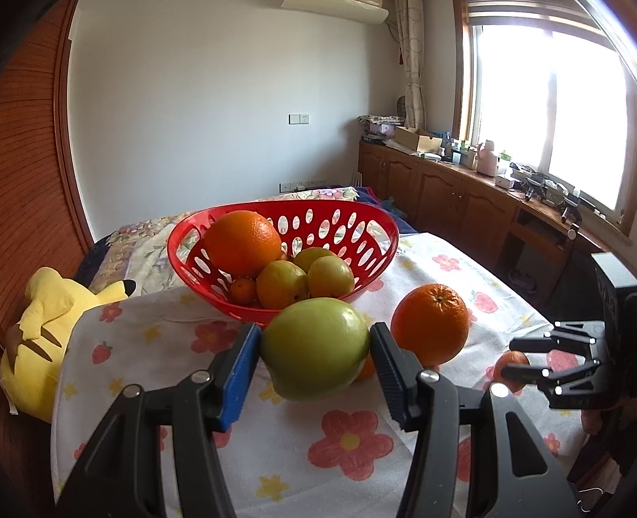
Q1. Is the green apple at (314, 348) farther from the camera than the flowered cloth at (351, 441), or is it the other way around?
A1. The flowered cloth

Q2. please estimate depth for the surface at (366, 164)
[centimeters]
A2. 209.1 centimeters

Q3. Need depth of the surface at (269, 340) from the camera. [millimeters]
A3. 100 millimeters

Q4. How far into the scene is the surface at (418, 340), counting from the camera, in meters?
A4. 0.191 meters

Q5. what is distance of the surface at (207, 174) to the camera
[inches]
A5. 68.6 inches

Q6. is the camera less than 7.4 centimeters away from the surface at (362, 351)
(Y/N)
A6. N

